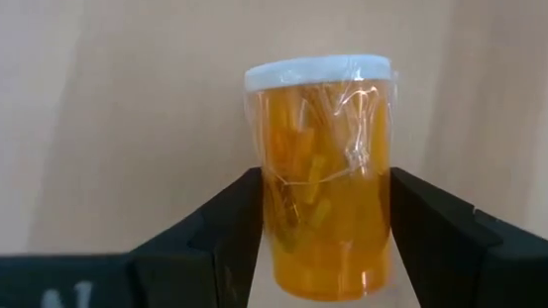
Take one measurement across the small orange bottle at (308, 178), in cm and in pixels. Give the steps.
Actual size ≈ 3.6 cm
Edge pixels: (264, 178), (388, 178)
Apparent size = 388 - 264 = 124 px
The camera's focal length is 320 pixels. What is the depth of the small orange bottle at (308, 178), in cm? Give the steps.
Depth = focal length × actual size / apparent size = 320 × 3.6 / 124 = 9.3 cm
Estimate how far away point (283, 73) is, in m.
0.09
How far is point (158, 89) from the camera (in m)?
0.10
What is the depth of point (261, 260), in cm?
10.8
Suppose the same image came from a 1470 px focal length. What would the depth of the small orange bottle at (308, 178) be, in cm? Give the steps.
Depth = focal length × actual size / apparent size = 1470 × 3.6 / 124 = 42.7 cm
